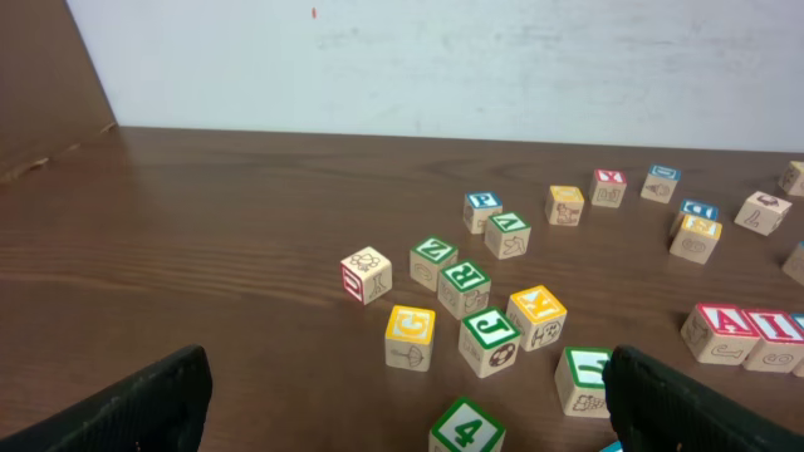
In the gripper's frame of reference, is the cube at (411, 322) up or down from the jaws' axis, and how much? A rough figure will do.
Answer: Down 11 cm.
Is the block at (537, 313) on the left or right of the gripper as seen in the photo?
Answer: Right.
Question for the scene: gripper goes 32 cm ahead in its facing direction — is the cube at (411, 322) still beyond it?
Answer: No.
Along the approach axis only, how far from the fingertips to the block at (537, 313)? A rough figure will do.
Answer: 16 cm.
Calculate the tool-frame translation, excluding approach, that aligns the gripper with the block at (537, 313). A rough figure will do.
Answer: Right 9 cm; down 11 cm.
